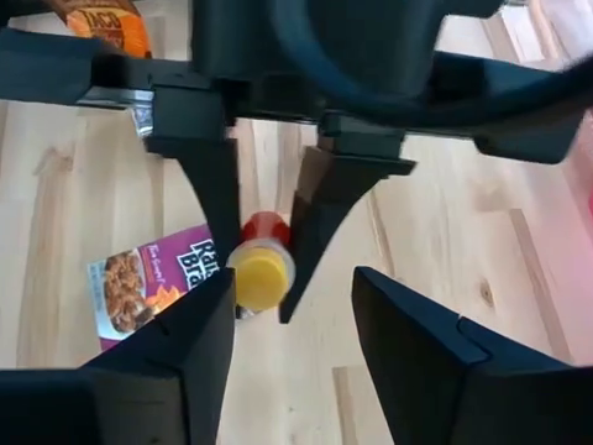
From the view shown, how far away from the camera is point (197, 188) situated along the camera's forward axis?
0.134 meters

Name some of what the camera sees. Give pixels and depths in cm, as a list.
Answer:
- purple box [150,283]: 28.9 cm

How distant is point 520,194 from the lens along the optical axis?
1.169 ft

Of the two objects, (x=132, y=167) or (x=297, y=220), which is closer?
(x=297, y=220)

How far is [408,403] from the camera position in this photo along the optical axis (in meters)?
0.079

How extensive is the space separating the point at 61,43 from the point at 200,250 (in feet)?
0.664

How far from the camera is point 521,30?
1.382ft

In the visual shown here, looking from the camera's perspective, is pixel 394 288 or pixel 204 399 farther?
pixel 394 288

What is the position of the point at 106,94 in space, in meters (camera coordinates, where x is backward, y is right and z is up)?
(-0.127, -0.062, 0.042)

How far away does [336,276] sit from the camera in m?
0.333

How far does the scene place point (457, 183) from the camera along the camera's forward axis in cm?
36.1

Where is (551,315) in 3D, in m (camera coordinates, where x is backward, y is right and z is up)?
(-0.321, 0.194, -0.071)

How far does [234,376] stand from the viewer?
306mm

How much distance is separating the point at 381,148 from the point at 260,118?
0.147 ft

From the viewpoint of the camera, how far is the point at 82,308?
0.323 meters

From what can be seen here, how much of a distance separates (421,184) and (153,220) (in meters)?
0.238

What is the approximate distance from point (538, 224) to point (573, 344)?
95mm
